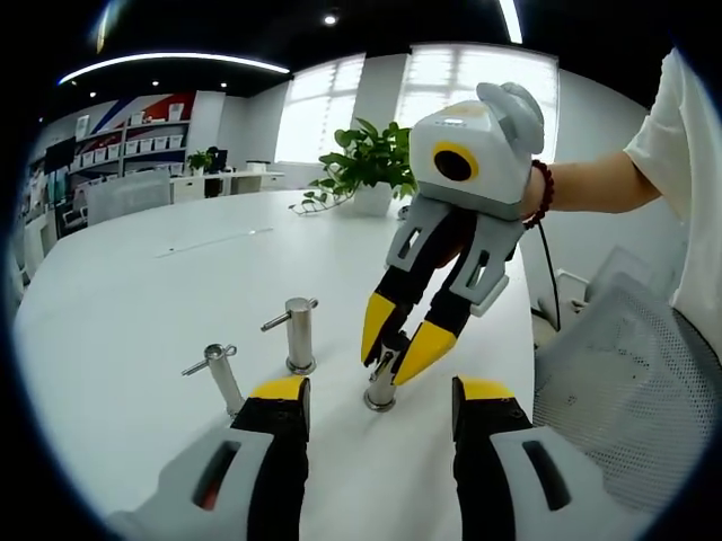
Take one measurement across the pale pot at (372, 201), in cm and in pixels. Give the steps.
Actual size ≈ 13.5 cm
Edges: (353, 199), (392, 199)
Size in pixels = 392 - 353 = 39 px
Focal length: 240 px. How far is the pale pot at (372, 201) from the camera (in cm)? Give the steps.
Distance = focal length · actual size / size in pixels = 240 · 13.5 / 39 = 83.1 cm
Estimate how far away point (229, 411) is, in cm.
12.5
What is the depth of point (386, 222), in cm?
78.6
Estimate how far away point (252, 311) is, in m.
0.24
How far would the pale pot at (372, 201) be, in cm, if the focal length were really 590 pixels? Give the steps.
Distance = focal length · actual size / size in pixels = 590 · 13.5 / 39 = 204.2 cm
